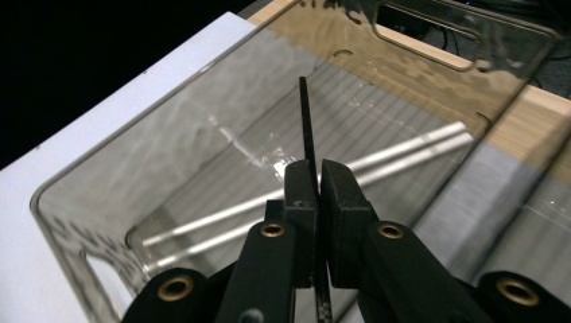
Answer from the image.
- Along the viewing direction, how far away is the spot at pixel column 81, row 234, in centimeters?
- About 16.2 centimeters from the camera.
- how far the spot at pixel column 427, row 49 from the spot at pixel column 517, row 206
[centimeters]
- Roughly 12.9 centimeters.
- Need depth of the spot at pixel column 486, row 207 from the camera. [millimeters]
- Depth: 188 millimeters.
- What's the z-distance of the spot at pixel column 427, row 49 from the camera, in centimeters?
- Estimated at 22.6 centimeters.
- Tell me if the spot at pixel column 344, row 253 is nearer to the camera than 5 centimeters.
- No.
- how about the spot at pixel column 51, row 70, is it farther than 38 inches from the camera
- No.
